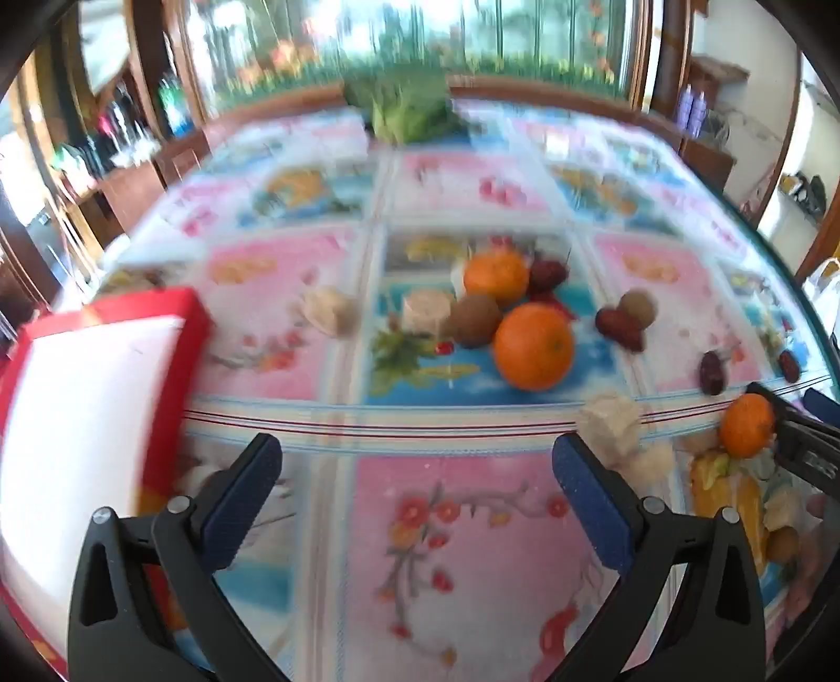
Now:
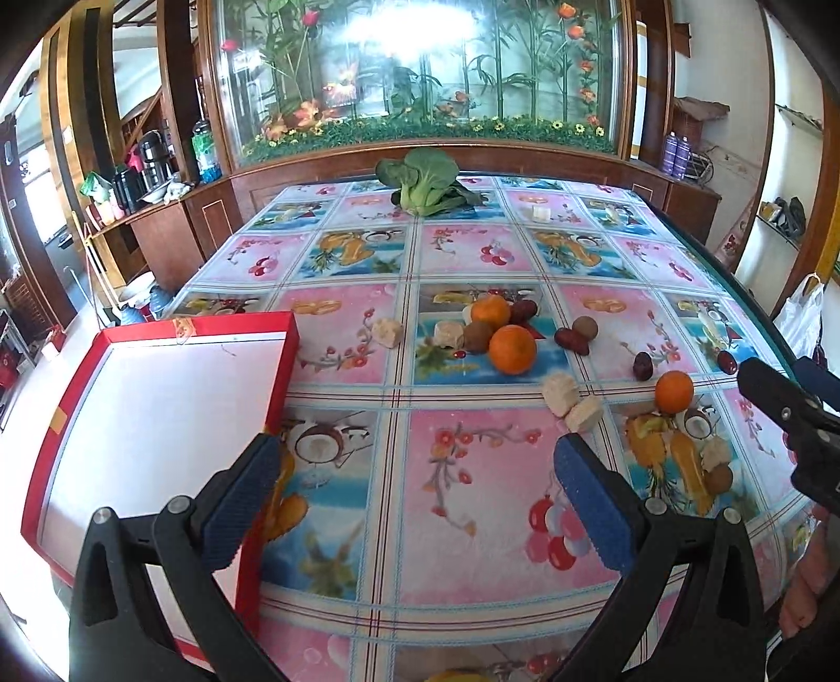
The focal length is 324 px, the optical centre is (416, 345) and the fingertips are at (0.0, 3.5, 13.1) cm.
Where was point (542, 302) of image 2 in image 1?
[570, 260]
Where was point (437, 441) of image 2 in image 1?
[398, 518]
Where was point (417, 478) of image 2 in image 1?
[366, 577]
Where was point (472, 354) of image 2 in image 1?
[464, 347]
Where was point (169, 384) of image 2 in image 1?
[66, 397]
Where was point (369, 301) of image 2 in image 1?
[314, 259]
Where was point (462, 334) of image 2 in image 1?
[449, 316]
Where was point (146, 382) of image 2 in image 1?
[47, 393]
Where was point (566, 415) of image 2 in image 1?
[621, 465]
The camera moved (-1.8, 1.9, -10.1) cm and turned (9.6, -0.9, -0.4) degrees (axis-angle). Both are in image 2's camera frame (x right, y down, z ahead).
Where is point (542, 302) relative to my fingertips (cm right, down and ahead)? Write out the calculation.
Same point in image 1: (570, 260)
Lens distortion: too large to triangulate
Depth by eye ~ 28.9 cm
Right of the camera ~ 12.0 cm
Down from the camera ~ -4.1 cm
Offset = (right, down, depth) - fingertips = (12.0, -4.1, 28.9) - (0.0, 3.5, 13.1) = (12.0, -7.6, 15.8) cm
Between the fingers? no
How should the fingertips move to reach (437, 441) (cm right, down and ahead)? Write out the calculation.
Same point in image 1: (398, 518)
Lens distortion: significant, but it mostly cancels in the depth
Without the rotation = (398, 518) rotated by (-9.6, 0.9, 0.4) degrees = (400, 595)
Parallax in y = 595 - 441 = 154 px
Pixels from centre = 595 - 345 = 250 px
Depth = (focal length * move down - pixels from centre * move ahead) / parallax = (324 * 1.9 - 250 * (-10.1)) / 154 = (615.6 - (-2525)) / 154 = 3140.6 / 154 = 20.4 cm
Right of the camera ~ 1.4 cm
Down from the camera ~ 6.3 cm
Offset = (right, down, depth) - fingertips = (1.4, 6.3, 20.4) - (0.0, 3.5, 13.1) = (1.4, 2.8, 7.3) cm
Between the fingers? no
